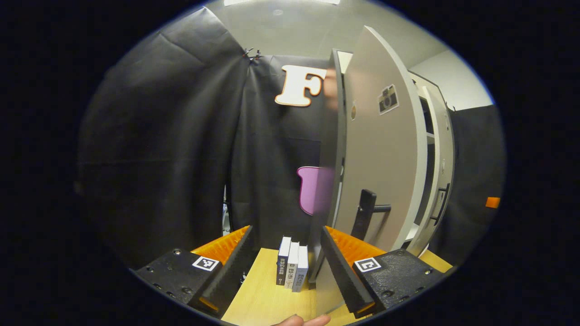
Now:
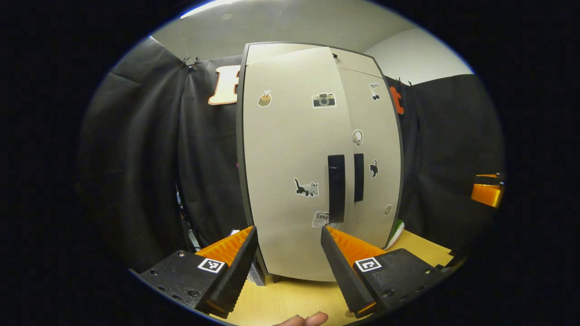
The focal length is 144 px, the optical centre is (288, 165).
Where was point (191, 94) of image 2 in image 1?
[253, 88]
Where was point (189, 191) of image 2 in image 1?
[239, 190]
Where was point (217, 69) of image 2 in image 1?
[283, 67]
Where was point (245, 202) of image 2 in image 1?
[332, 215]
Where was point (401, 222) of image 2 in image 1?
[427, 244]
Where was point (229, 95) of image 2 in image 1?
[298, 97]
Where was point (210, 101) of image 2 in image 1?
[277, 100]
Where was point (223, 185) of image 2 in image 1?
[278, 189]
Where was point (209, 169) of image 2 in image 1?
[266, 170]
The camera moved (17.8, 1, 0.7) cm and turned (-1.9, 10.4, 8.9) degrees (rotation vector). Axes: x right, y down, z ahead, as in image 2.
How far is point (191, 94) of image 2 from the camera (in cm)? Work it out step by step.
Match in image 1: (253, 88)
Lens distortion: too large to triangulate
Depth ≈ 59.3 cm
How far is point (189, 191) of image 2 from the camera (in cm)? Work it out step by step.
Match in image 1: (239, 190)
Lens distortion: too large to triangulate
Depth ≈ 60.7 cm
